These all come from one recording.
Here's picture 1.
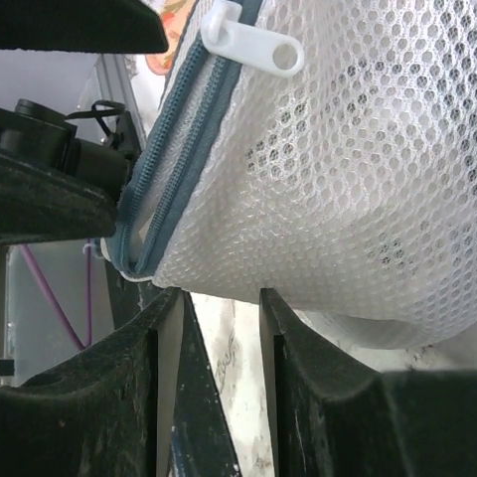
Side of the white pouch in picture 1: right.
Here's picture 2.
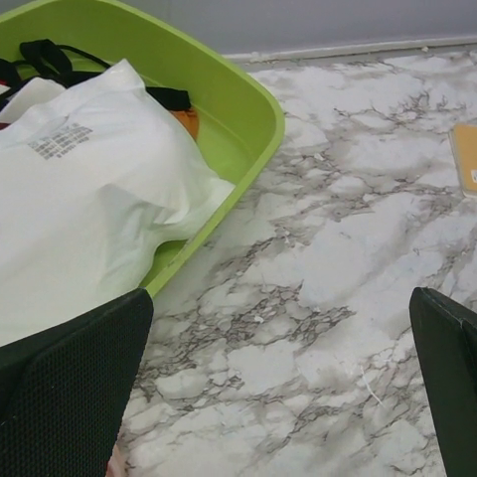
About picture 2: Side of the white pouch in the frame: left.
